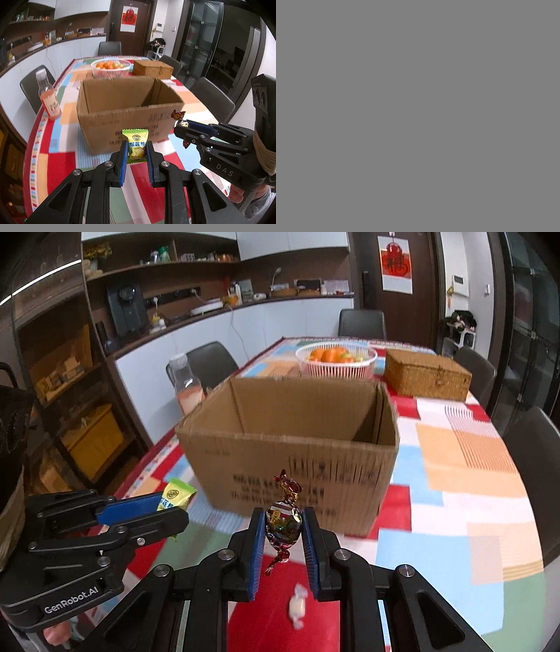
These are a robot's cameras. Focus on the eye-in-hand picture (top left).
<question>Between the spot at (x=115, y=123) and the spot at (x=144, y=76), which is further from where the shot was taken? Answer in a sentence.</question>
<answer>Of the two, the spot at (x=144, y=76) and the spot at (x=115, y=123), the farther is the spot at (x=144, y=76).</answer>
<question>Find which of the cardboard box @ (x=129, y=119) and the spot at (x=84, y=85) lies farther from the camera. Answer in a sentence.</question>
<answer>In terms of distance to the camera, between the cardboard box @ (x=129, y=119) and the spot at (x=84, y=85) the larger belongs to the spot at (x=84, y=85).</answer>
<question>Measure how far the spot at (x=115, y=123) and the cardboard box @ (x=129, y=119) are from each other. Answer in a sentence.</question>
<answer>A string stretched from the spot at (x=115, y=123) to the cardboard box @ (x=129, y=119) would measure 1.1 inches.</answer>
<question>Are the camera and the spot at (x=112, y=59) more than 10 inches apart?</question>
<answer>yes</answer>
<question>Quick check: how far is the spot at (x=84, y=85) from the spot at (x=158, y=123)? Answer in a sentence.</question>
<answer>The straight-line distance between the spot at (x=84, y=85) and the spot at (x=158, y=123) is 8.6 inches.</answer>
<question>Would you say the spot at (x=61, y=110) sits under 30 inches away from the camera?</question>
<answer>yes</answer>
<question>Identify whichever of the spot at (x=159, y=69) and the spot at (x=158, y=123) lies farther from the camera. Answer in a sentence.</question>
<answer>Ranking the spot at (x=159, y=69) and the spot at (x=158, y=123) by depth, the farther comes out as the spot at (x=159, y=69).</answer>
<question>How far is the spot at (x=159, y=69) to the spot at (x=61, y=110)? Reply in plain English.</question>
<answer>Straight-line distance, the spot at (x=159, y=69) to the spot at (x=61, y=110): 23.2 inches.</answer>
